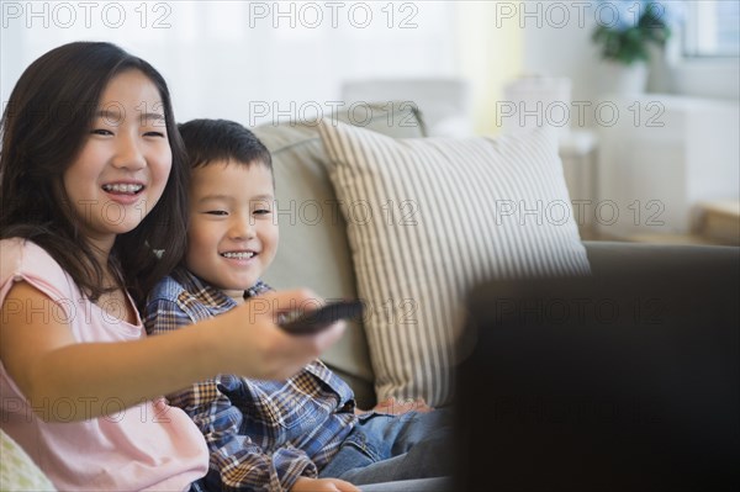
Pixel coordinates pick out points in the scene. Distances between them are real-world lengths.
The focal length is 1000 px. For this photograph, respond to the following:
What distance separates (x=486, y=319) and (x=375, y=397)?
1078mm

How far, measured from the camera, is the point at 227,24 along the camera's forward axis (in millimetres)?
3973

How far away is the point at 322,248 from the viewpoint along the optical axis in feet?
5.58

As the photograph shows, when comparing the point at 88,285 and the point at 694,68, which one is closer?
the point at 88,285

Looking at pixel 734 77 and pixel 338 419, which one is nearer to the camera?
pixel 338 419

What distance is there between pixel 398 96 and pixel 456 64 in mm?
873

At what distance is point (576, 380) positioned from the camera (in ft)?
2.04

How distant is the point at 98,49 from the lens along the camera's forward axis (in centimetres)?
114

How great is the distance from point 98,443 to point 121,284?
22 centimetres

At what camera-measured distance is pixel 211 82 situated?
4.01m

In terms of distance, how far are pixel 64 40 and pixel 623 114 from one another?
2.25 meters

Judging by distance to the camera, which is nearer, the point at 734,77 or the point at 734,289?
the point at 734,289

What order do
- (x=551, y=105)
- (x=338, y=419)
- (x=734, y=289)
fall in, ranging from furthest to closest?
(x=551, y=105) → (x=338, y=419) → (x=734, y=289)

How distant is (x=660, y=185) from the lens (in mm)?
3832

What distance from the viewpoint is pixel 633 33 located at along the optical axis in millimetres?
4312

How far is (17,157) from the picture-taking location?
3.74 ft

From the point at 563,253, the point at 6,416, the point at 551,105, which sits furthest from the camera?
the point at 551,105

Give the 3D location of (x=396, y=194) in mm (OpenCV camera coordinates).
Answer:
(45, -88, 1688)

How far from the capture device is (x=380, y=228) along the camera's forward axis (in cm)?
168

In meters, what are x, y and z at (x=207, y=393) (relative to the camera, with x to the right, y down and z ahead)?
(-0.19, 0.18, 1.20)

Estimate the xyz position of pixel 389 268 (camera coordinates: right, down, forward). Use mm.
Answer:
(32, 37, 1663)

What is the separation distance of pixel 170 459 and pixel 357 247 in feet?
2.19

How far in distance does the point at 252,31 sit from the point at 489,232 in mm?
2581
